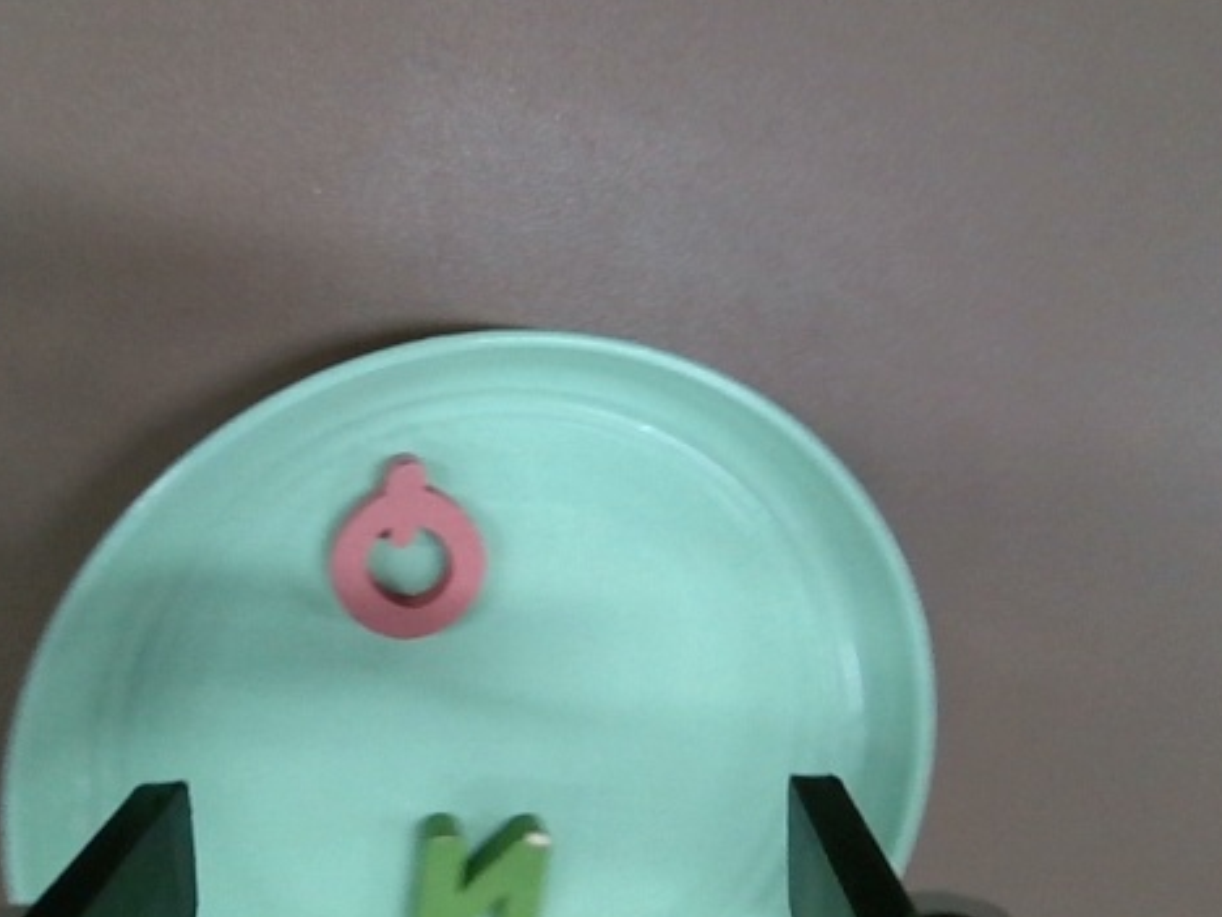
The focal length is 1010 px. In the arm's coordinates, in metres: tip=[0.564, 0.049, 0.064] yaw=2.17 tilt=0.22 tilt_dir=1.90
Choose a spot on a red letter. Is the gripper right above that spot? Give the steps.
Red letter: at (411, 565)
Where the gripper would land: (444, 642)
Offset right in the picture: about -0.006 m
Offset up in the picture: about 0.019 m
Picture right, in the arm's axes = (cos(yaw), sin(yaw)) = (cos(2.17), sin(2.17)) = (-0.564, 0.826)
Picture up, in the arm's axes = (-sin(yaw), cos(yaw)) = (-0.826, -0.564)
Move = offset right * picture right + offset up * picture up = -0.006 * (-0.564, 0.826) + 0.019 * (-0.826, -0.564) = (-0.012, -0.016) m
Target = tip + move = (0.564, 0.049) + (-0.012, -0.016) = (0.552, 0.033) m
Length of the move = sqrt((-0.012)^2 + (-0.016)^2) = 0.02000 m
Lined up (within 0.02 m)? 0.02000 >= 0.02, so no
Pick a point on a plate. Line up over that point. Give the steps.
Plate: at (763, 555)
Where the gripper would land: (444, 642)
Offset right in the picture: about 0.077 m
Offset up in the picture: about 0.015 m
Picture right, in the arm's axes = (cos(yaw), sin(yaw)) = (cos(2.17), sin(2.17)) = (-0.564, 0.826)
Picture up, in the arm's axes = (-sin(yaw), cos(yaw)) = (-0.826, -0.564)
Move = offset right * picture right + offset up * picture up = 0.077 * (-0.564, 0.826) + 0.015 * (-0.826, -0.564) = (-0.056, 0.055) m
Target = tip + move = (0.564, 0.049) + (-0.056, 0.055) = (0.508, 0.104) m
Length of the move = sqrt((-0.056)^2 + 0.055^2) = 0.078 m
Lined up before the move (within 0.02 m)? 0.078 >= 0.02, so no
